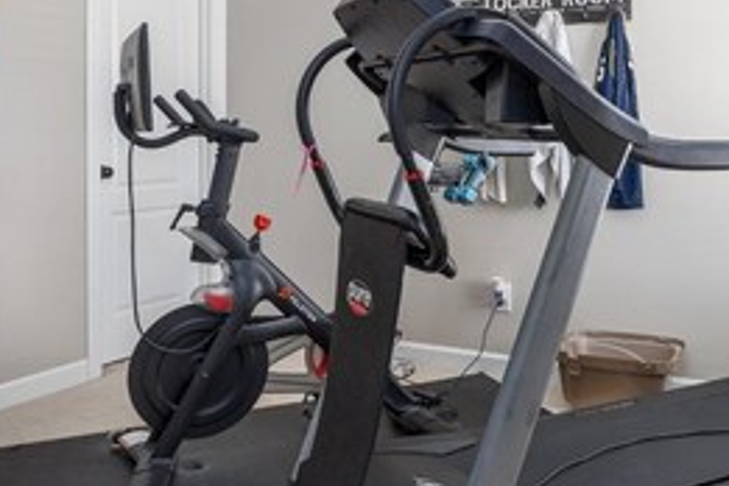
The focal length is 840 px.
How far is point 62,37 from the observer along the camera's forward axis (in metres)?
3.67

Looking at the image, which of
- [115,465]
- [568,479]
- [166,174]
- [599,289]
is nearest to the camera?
[568,479]

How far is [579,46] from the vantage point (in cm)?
348

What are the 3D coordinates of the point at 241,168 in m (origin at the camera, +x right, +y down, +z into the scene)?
(-0.63, -0.41, 4.48)

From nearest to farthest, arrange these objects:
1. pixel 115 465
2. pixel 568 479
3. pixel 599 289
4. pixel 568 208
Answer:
pixel 568 208 < pixel 568 479 < pixel 115 465 < pixel 599 289

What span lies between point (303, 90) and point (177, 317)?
1061mm

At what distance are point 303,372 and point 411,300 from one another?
23.7 inches

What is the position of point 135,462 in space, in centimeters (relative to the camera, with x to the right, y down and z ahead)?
(-73, 70, 298)

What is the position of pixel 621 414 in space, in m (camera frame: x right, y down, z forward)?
(0.83, 0.54, 2.71)

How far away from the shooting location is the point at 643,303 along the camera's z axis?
348 centimetres

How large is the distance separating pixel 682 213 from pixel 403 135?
2.26 meters

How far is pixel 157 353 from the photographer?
274 centimetres

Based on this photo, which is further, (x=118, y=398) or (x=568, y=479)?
(x=118, y=398)

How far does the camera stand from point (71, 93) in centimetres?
375

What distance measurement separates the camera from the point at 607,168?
166 cm

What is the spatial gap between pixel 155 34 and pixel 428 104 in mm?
2489

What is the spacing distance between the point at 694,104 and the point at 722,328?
3.01 ft

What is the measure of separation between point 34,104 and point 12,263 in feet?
2.15

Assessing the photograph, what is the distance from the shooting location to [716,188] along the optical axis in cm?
325

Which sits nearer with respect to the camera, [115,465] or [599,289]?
[115,465]

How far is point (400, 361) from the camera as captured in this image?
12.9ft

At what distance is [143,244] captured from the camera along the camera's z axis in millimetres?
4247
